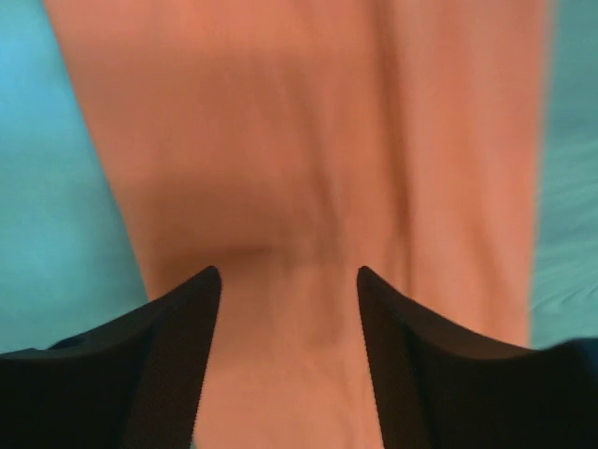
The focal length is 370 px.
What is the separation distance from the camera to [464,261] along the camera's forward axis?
0.23m

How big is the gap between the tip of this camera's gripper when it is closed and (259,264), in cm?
2.9

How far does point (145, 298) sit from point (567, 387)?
158mm

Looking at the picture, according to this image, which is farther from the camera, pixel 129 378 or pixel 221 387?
pixel 221 387

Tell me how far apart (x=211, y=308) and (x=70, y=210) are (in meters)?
0.07

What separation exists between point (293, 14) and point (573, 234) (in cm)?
24.2

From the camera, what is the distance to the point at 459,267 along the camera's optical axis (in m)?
0.22

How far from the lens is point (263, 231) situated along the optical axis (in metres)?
0.17

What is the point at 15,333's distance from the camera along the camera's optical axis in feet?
0.48

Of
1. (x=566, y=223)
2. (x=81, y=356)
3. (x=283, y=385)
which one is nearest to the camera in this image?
(x=81, y=356)

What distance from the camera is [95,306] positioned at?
0.507 feet

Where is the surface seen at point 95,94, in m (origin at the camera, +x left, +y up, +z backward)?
(0.073, 0.048, -0.129)

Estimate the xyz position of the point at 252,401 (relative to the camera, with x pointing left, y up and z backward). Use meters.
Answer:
(0.027, -0.095, -0.202)

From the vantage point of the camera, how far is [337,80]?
0.16 metres

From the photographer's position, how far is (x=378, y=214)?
0.19m

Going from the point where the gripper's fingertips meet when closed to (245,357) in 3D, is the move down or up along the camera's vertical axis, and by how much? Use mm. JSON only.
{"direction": "down", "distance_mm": 50}

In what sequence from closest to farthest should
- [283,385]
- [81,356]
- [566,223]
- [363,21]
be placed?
[81,356] < [363,21] < [283,385] < [566,223]

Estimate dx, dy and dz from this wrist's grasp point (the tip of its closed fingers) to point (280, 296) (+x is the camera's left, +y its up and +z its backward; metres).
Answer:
(0.005, -0.017, -0.036)

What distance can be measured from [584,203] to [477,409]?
0.855ft

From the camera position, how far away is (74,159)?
135 millimetres

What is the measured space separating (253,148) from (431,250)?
0.12 m

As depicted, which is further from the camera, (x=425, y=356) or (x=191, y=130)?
(x=191, y=130)

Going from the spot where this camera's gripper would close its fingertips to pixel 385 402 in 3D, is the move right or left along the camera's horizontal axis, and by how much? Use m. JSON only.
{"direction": "right", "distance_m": 0.029}

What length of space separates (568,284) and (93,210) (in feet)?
1.04

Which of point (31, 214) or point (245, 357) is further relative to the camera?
point (245, 357)

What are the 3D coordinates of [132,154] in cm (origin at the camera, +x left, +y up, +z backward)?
(6.5, 2.9, -14.0)

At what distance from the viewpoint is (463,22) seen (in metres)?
0.17
